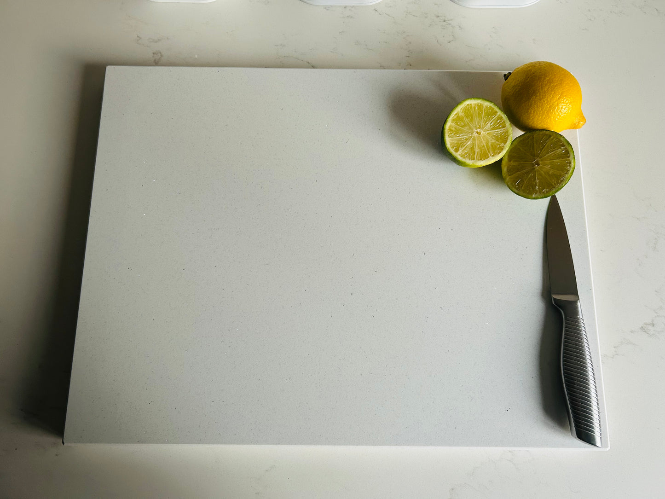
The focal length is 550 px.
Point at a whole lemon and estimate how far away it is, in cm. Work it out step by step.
Location: (542, 98)
Edges: (503, 85), (581, 110)
Apparent size = √((581 - 503)² + (110 - 85)²) = 82 px
True size ≈ 6.4 cm
Distance from the camera = focal length × true size / apparent size = 550 × 6.4 / 82 = 42.9 cm
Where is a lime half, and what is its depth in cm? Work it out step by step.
Location: (538, 164)
Edges: (505, 183), (570, 145)
Apparent size = √((570 - 505)² + (183 - 145)²) = 75 px
True size ≈ 5.8 cm
Distance from the camera = focal length × true size / apparent size = 550 × 5.8 / 75 = 42.5 cm
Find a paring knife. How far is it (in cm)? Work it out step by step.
Location: (572, 333)
Edges: (552, 197), (590, 443)
Apparent size = √((590 - 552)² + (443 - 197)²) = 249 px
True size ≈ 18.9 cm
Distance from the camera = focal length × true size / apparent size = 550 × 18.9 / 249 = 41.7 cm
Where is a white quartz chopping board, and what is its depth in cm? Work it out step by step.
Location: (312, 270)
Edges: (88, 230), (595, 322)
Apparent size = √((595 - 88)² + (322 - 230)²) = 515 px
True size ≈ 41.6 cm
Distance from the camera = focal length × true size / apparent size = 550 × 41.6 / 515 = 44.4 cm
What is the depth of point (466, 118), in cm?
43.9
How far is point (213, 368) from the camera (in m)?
0.43
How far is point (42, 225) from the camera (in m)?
0.48
